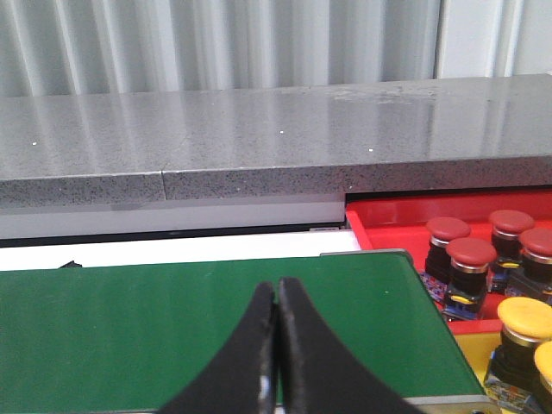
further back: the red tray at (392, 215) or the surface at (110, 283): red tray at (392, 215)
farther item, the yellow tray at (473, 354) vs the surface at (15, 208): surface at (15, 208)
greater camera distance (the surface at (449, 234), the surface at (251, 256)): surface at (251, 256)
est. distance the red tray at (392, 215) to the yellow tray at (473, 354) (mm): 231
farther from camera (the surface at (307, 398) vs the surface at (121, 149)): surface at (121, 149)
